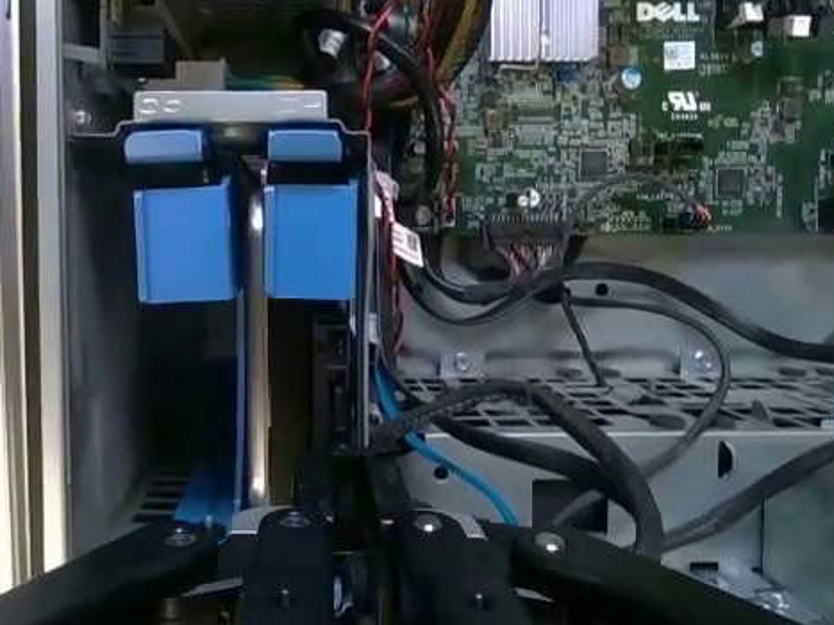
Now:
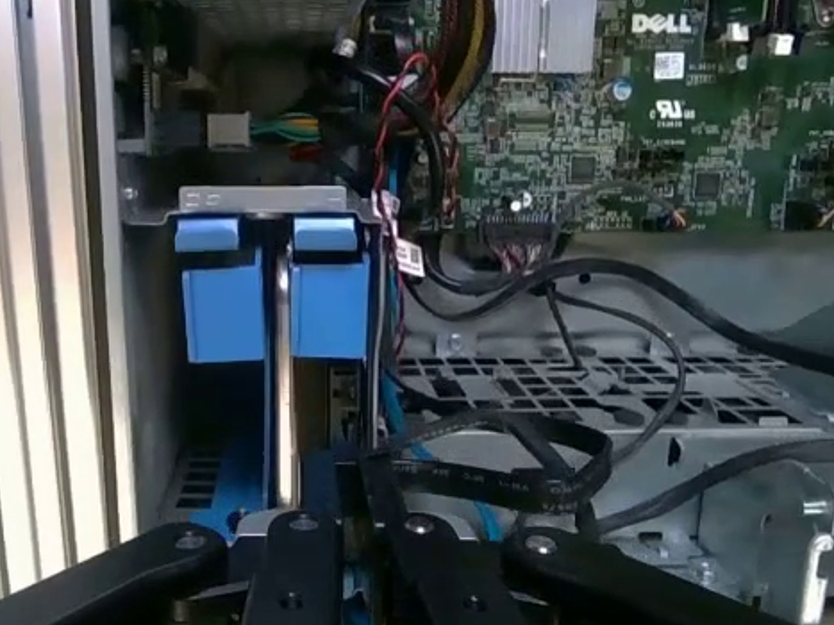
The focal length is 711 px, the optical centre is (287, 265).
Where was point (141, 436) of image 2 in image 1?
[87, 413]
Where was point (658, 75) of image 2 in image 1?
[668, 66]
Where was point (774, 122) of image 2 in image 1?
[796, 114]
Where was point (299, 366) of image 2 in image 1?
[274, 315]
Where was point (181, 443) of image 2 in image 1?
[146, 458]
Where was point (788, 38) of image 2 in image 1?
[805, 19]
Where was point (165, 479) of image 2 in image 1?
[120, 491]
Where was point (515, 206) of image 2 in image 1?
[521, 203]
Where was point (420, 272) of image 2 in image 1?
[419, 262]
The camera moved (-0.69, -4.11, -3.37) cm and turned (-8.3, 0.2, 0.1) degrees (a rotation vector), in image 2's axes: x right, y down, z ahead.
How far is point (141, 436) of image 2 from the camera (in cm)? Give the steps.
In image 1: (87, 413)
Lens distortion: small
With the camera's turn undone = (87, 413) rotated by (8.3, -0.2, -0.1) degrees = (88, 308)
Parallax in y = 308 - 436 = -128 px
Pixels from centre = 308 - 265 = 43 px
Depth = (focal length · move down - pixels from centre · move ahead) / parallax = (711 · (-4.11) - 43 · (-3.37)) / (-128) = (-2922.21 - (-144.91)) / (-128) = -2777.3 / (-128) = 21.7 cm
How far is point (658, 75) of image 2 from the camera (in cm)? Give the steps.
In image 1: (668, 66)
Lens distortion: small
With the camera's turn undone = (668, 66) rotated by (8.3, -0.2, -0.1) degrees = (685, -51)
Parallax in y = -51 - 75 = -126 px
Pixels from centre = -51 - 265 = -316 px
Depth = (focal length · move down - pixels from centre · move ahead) / parallax = (711 · (-4.11) - (-316) · (-3.37)) / (-126) = (-2922.21 - 1064.92) / (-126) = -3987.13 / (-126) = 31.6 cm
